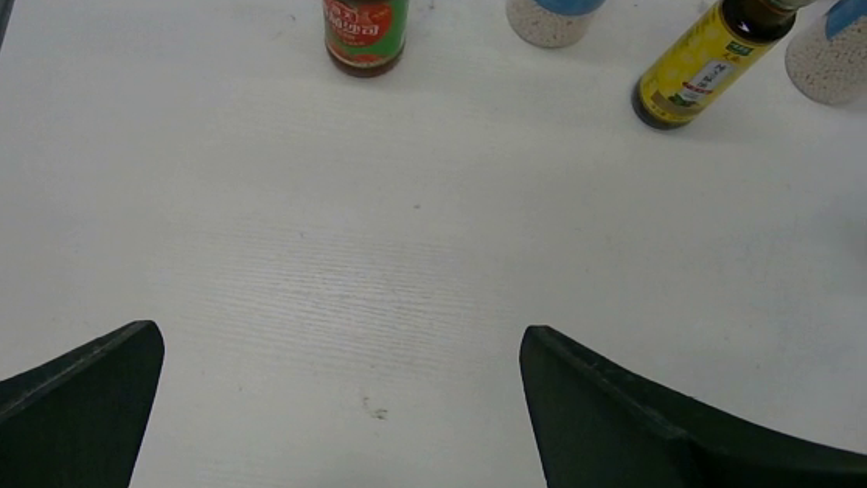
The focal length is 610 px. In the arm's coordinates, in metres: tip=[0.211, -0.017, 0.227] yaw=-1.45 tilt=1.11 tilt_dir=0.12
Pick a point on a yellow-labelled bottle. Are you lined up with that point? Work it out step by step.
Yellow-labelled bottle: at (751, 19)
Spot straight below the gripper: (348, 376)
Gap right in the image ≈ 0.194 m
Gap up in the image ≈ 0.166 m
Image right, in the arm's axes = (cos(yaw), sin(yaw)) = (cos(-1.45), sin(-1.45)) = (0.121, -0.993)
Image up, in the arm's axes = (-sin(yaw), cos(yaw)) = (0.993, 0.121)
Move = gap right × image right + gap up × image up = 0.194 × (0.121, -0.993) + 0.166 × (0.993, 0.121) = (0.188, -0.173) m
New position = tip + move = (0.211, -0.017) + (0.188, -0.173) = (0.399, -0.190) m
Length of the move = √(0.188² + (-0.173)²) = 0.255 m
Lined up (within 0.02 m)? 0.255 ≥ 0.02, so no
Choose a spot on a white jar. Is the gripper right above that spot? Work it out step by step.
White jar: at (827, 55)
Spot straight below the gripper: (348, 376)
Gap right in the image ≈ 0.297 m
Gap up in the image ≈ 0.197 m
Image right, in the arm's axes = (cos(yaw), sin(yaw)) = (cos(-1.45), sin(-1.45)) = (0.121, -0.993)
Image up, in the arm's axes = (-sin(yaw), cos(yaw)) = (0.993, 0.121)
Move = gap right × image right + gap up × image up = 0.297 × (0.121, -0.993) + 0.197 × (0.993, 0.121) = (0.232, -0.271) m
New position = tip + move = (0.211, -0.017) + (0.232, -0.271) = (0.443, -0.288) m
Length of the move = √(0.232² + (-0.271)²) = 0.357 m
Lined up (within 0.02 m)? 0.357 ≥ 0.02, so no
